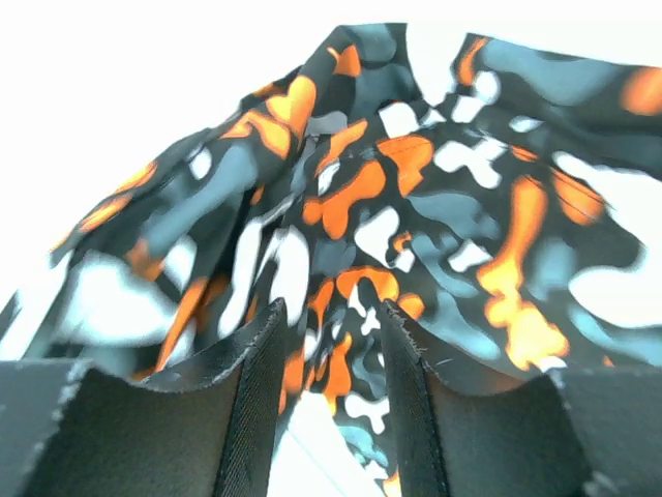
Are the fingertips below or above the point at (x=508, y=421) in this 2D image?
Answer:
above
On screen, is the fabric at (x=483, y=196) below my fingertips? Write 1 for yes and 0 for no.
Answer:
0
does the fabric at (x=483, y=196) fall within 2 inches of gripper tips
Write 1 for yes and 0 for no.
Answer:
0
